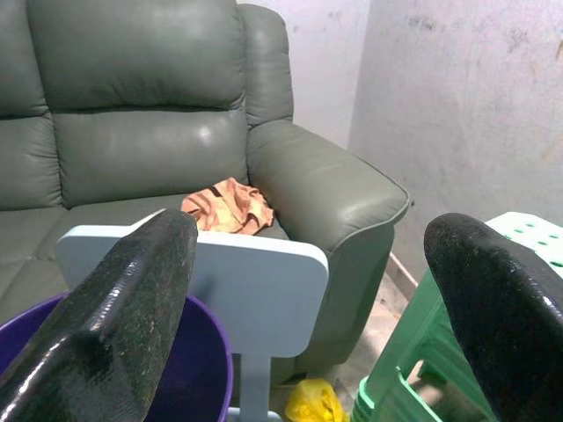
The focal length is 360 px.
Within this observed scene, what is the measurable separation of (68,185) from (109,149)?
0.15m

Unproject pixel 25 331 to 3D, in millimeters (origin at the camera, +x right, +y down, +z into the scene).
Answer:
(-291, 144, 410)

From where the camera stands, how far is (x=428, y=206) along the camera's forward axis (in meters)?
1.09

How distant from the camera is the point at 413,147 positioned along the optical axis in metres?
1.14

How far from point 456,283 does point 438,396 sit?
74.3 centimetres

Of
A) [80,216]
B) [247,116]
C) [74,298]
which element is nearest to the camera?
[74,298]

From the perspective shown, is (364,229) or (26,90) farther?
(26,90)

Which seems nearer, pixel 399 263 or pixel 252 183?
pixel 252 183

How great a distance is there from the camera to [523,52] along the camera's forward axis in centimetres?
78.4

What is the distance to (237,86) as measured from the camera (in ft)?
3.48

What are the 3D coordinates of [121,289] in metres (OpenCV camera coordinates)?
(-0.027, 0.015, 0.062)

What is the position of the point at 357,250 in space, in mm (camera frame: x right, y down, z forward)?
(163, 93, 749)

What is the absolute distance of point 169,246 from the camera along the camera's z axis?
7.8 centimetres

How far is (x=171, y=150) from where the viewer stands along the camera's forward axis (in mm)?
993

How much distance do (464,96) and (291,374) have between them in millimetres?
845

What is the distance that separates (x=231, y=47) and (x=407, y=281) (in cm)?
94.4

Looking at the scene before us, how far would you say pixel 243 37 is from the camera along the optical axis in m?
1.06

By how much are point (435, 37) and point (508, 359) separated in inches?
45.46

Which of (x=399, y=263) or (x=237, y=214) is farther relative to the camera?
(x=399, y=263)

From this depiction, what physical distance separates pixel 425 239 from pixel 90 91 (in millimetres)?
1047

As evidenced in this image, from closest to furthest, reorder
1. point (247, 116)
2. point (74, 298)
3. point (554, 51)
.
point (74, 298) < point (554, 51) < point (247, 116)

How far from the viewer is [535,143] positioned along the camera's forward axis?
2.530 ft

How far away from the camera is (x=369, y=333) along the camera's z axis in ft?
3.68
